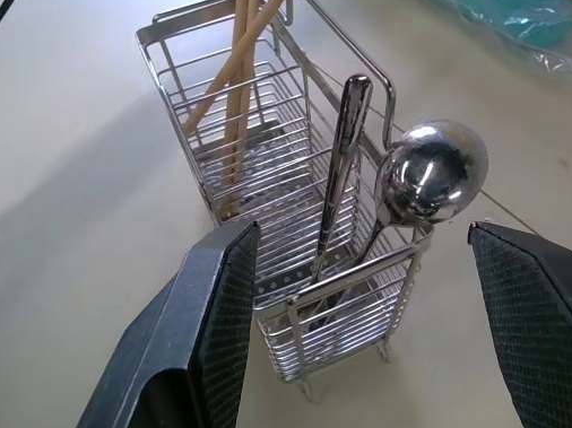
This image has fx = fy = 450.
Operator: Now determine: the spot at pixel (292,254) or the darker slim utensil at (338,182), which is farther from the camera?
Robot: spot at pixel (292,254)
Operator: How far is the spot at pixel (100,168) from where the picture was taken, in inches? Round it. Digits only.
Robot: 16
Operator: For my depth test, please say which of the spot at pixel (14,218) and the spot at pixel (154,38) is the farther object.
Robot: spot at pixel (14,218)
Operator: I'd like the distance from the camera to the spot at pixel (237,131). Measure in inches. Round it. Digits only.
Robot: 12
Operator: Estimate the real-world distance between the spot at pixel (237,131) and the darker slim utensil at (338,182). Measure in inches. Round it. Digits only.
Robot: 5
